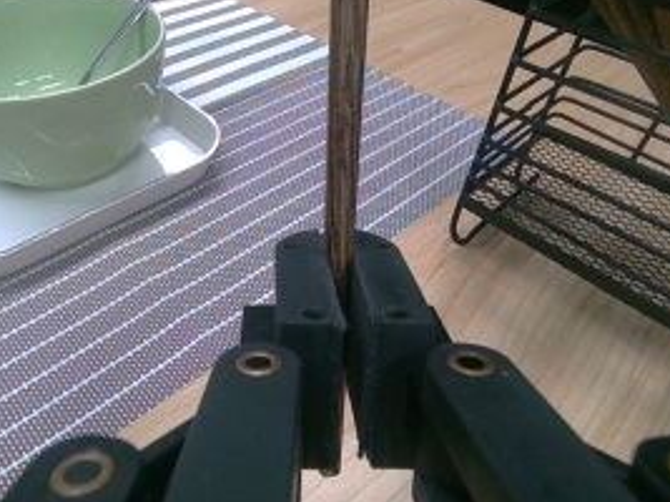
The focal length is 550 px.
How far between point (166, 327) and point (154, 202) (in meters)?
0.072

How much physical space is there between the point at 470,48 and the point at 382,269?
0.374 meters

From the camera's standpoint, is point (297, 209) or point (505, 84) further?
point (297, 209)

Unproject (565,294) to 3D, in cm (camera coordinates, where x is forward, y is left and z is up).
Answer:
(25.2, -10.1, -1.9)

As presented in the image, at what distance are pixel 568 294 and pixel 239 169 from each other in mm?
170

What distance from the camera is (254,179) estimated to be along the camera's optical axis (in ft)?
0.930

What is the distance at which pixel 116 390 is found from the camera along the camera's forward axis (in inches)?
7.53

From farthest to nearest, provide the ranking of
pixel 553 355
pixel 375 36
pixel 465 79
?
pixel 375 36 → pixel 465 79 → pixel 553 355

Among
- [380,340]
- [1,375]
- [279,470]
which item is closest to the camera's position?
[279,470]

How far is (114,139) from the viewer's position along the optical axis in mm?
241

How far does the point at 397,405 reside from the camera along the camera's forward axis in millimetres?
81

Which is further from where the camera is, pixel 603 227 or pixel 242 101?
pixel 242 101

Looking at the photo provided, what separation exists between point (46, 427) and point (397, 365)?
0.502 ft

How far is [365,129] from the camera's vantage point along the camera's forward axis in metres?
0.329

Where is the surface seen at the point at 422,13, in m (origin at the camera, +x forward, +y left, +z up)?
(0.461, -0.072, 0.198)

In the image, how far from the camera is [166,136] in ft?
0.970

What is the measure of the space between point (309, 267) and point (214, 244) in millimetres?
160

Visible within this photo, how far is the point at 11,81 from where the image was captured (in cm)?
27.3

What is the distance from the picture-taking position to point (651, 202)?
0.966 ft

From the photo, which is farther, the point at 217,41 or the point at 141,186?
the point at 217,41

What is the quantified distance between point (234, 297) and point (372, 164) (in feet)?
0.393

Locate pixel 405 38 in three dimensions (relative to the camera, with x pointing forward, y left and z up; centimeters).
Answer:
(42.2, -5.2, 16.2)

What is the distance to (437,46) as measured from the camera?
41.8cm
